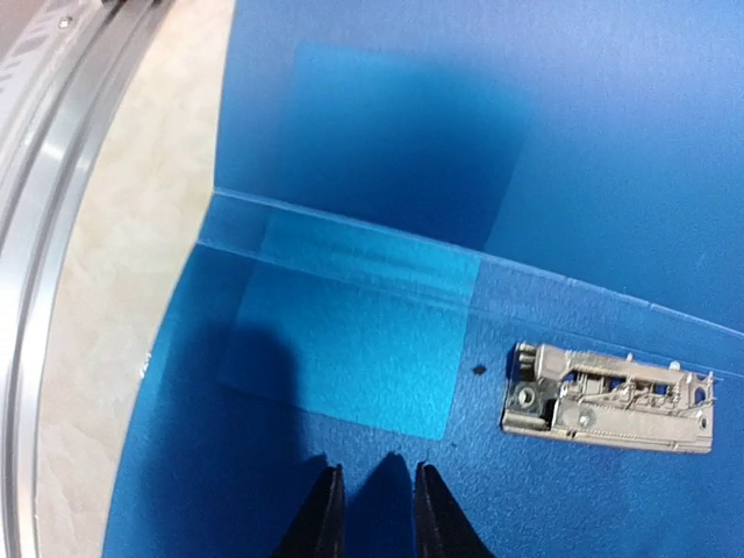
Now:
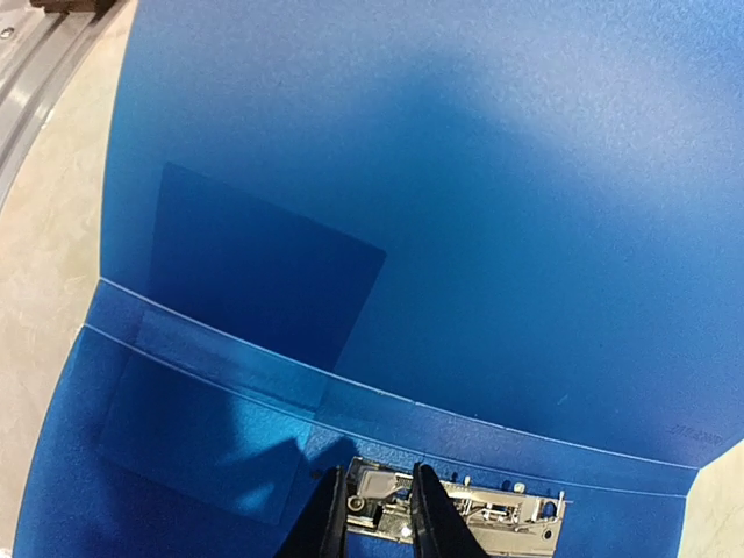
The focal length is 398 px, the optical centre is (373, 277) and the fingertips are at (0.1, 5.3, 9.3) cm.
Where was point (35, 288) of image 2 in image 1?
[148, 231]
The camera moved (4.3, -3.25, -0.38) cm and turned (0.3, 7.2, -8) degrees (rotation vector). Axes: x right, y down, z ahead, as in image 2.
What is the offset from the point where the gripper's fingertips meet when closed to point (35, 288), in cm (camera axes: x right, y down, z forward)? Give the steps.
Same point in image 1: (148, 231)
Lens distortion: too large to triangulate
Depth by eye ≈ 11.9 cm
Right of the camera ≈ -13.6 cm
Down from the camera ≈ 0.4 cm
Offset = (right, down, depth) − fingertips = (-13.6, 0.4, 11.9) − (0.1, 5.3, 9.3) = (-13.7, -4.9, 2.6) cm
Between the fingers? no
